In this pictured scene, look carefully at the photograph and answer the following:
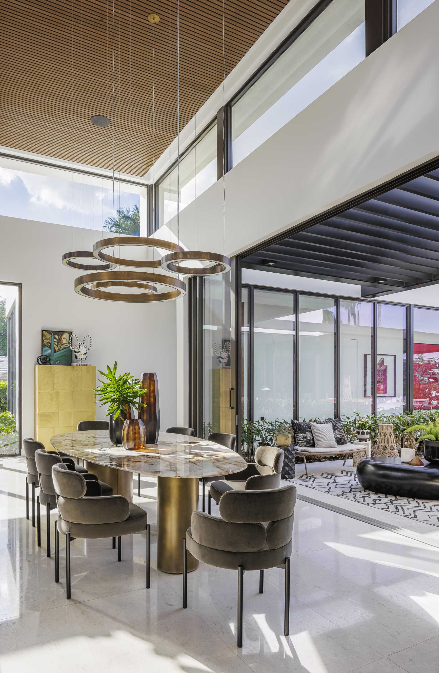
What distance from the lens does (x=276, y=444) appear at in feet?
22.1

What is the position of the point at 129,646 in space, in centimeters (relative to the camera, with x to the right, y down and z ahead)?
(-47, 160, 237)

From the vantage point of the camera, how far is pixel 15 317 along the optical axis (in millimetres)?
7891

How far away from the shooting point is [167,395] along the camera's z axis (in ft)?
30.2

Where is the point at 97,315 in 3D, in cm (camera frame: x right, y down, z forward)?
(-225, -38, 851)

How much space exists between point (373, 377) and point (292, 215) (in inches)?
223

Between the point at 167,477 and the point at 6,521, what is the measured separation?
2.27m

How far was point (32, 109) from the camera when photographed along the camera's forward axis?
20.7 feet

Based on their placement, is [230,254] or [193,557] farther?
[230,254]

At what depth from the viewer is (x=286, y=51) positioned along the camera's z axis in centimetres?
511

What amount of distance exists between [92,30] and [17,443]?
6192 millimetres

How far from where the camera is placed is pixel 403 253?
6.61m

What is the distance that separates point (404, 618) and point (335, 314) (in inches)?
263

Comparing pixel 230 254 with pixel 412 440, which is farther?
pixel 412 440

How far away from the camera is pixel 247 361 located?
789cm

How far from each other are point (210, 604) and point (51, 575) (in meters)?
1.18

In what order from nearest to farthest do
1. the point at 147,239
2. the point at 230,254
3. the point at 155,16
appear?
the point at 147,239
the point at 155,16
the point at 230,254

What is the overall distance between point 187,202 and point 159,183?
171 centimetres

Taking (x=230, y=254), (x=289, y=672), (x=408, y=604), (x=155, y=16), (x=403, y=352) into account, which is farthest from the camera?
(x=403, y=352)

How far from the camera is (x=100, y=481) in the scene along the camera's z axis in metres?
4.29

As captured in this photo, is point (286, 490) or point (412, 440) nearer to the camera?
point (286, 490)

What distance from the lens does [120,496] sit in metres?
2.88

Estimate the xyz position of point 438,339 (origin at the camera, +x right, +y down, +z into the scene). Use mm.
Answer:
(4843, 61, 10180)
